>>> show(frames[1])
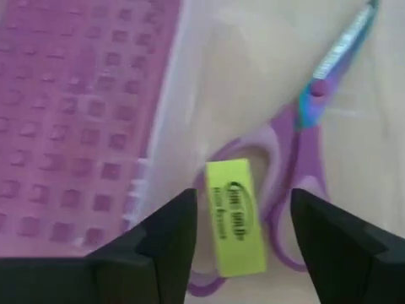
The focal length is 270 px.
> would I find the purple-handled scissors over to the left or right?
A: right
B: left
A
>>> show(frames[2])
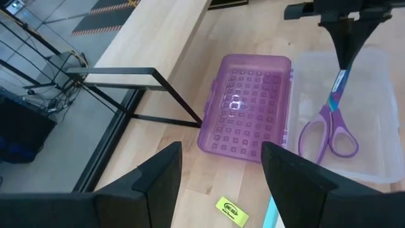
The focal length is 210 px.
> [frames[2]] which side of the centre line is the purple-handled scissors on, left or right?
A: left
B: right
B
